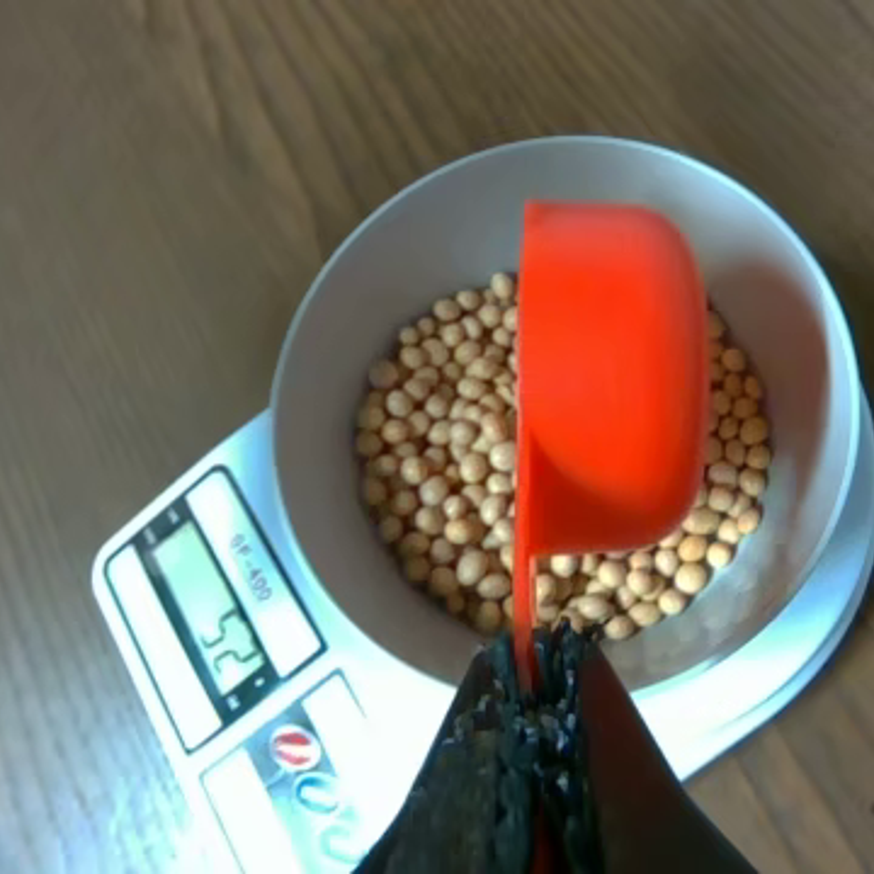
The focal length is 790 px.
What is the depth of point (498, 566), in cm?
18.5
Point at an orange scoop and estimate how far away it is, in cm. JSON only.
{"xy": [613, 307], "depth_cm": 11.8}
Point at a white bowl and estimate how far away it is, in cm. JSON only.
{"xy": [435, 241], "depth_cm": 18.8}
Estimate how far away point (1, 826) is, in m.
0.250
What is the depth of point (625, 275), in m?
0.120
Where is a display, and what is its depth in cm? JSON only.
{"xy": [197, 586], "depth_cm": 23.7}
